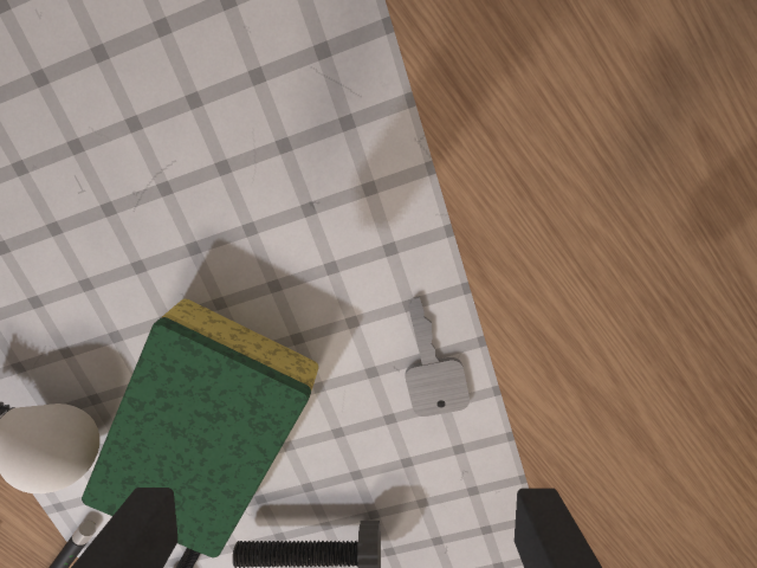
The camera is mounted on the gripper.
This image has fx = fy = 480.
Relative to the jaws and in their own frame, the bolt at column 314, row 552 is 0.021 m left, 0.075 m down and 0.072 m forward.
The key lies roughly 0.081 m from the fingertips.
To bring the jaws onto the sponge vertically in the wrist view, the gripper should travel 0.004 m up.
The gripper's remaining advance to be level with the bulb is 0.052 m.
